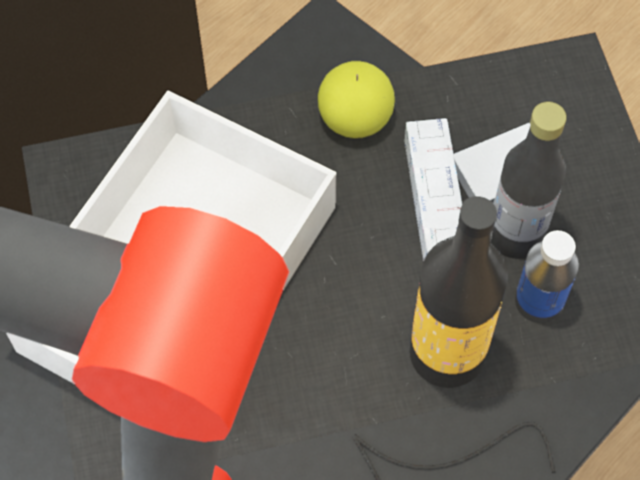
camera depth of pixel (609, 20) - 2.59 metres
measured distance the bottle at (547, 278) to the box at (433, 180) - 0.18 metres
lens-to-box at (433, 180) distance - 1.40 metres
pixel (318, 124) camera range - 1.47 metres
